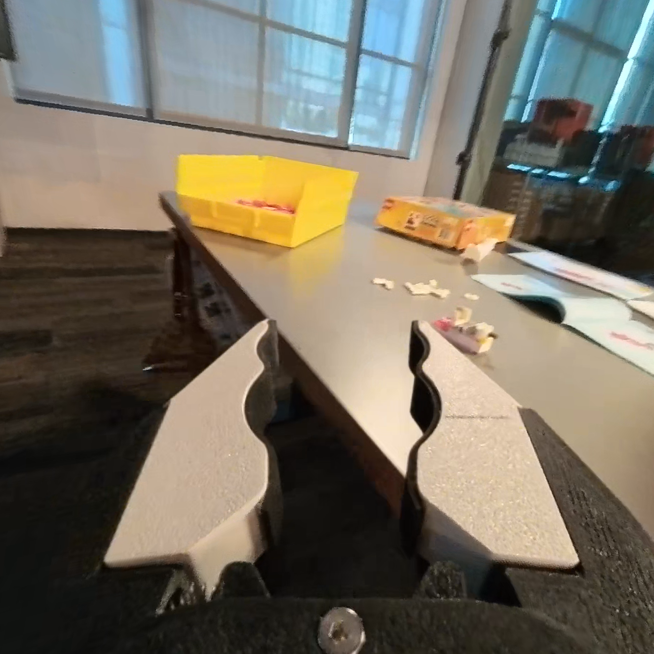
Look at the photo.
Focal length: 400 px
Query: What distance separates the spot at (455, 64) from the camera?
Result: 360.5 cm
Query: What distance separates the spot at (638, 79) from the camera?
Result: 476.0 cm
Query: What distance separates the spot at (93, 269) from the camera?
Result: 232.6 cm
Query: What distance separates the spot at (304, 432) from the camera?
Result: 124.7 cm
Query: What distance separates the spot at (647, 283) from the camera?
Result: 366.2 cm
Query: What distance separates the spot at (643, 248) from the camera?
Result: 366.3 cm
